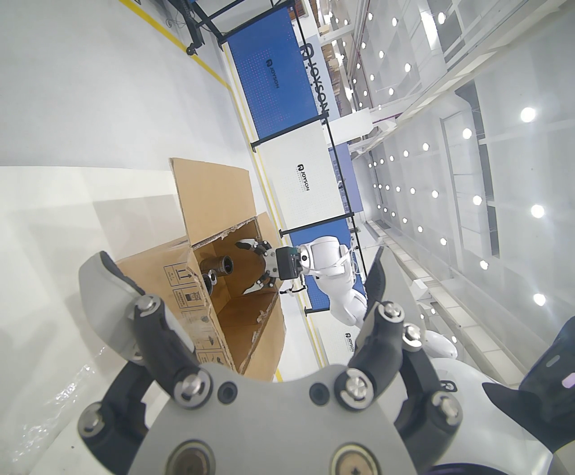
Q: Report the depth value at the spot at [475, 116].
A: Estimated at 3.92 m.
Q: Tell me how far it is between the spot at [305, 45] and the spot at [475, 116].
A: It's about 3.75 m.
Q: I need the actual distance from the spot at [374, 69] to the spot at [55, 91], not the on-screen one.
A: About 7.75 m apart.
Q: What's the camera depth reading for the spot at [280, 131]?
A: That's 3.06 m.
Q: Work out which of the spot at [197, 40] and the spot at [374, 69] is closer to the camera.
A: It looks like the spot at [197, 40] is nearer.
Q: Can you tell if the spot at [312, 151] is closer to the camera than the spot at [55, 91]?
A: no
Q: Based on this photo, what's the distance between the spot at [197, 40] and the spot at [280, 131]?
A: ~1.43 m
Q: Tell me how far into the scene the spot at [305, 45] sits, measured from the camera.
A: Estimated at 2.69 m.
